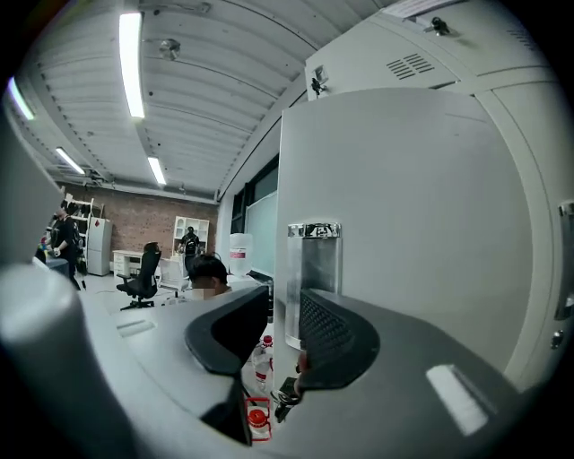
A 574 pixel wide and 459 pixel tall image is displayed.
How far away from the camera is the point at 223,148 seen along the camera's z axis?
7.140ft

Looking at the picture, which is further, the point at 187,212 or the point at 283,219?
the point at 187,212

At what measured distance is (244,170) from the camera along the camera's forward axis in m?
2.568

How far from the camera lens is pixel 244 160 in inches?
89.56

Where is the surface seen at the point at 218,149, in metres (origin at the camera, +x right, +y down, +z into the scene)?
(-1.299, -1.443, 2.188)

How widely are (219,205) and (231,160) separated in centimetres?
206.7

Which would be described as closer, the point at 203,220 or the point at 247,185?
the point at 247,185

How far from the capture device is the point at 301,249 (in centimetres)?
10.5

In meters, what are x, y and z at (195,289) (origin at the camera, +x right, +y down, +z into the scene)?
(-0.504, 0.344, 0.616)

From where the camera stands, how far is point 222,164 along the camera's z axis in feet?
8.782

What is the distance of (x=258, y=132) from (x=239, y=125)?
1.067 ft

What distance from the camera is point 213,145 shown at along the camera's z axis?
207.0 centimetres

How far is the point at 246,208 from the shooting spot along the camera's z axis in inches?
116.72

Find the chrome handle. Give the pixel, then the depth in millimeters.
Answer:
(315, 269), 100 millimeters

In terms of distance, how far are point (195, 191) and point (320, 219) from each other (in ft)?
15.682

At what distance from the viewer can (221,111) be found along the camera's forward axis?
4.625 ft

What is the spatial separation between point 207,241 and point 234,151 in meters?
2.944

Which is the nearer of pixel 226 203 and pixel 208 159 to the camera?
pixel 208 159
